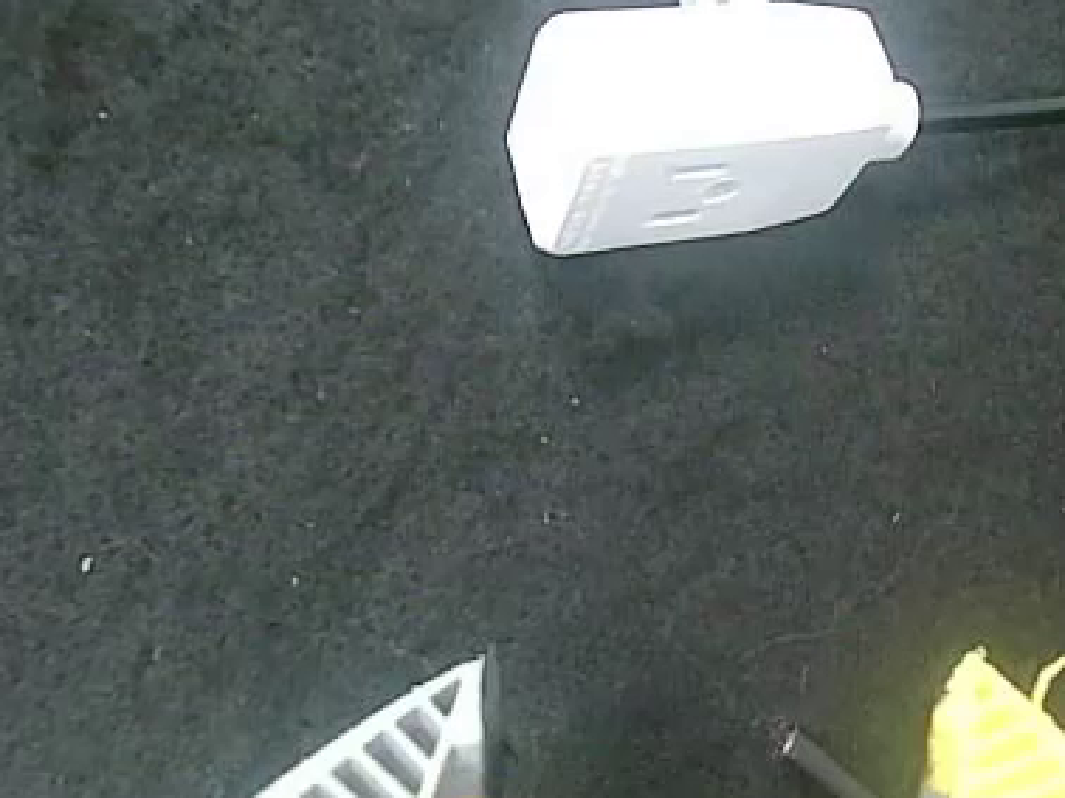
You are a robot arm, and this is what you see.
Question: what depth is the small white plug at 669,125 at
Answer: 0.170 metres

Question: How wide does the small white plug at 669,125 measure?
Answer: 0.033 metres

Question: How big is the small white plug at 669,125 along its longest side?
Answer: 0.059 metres

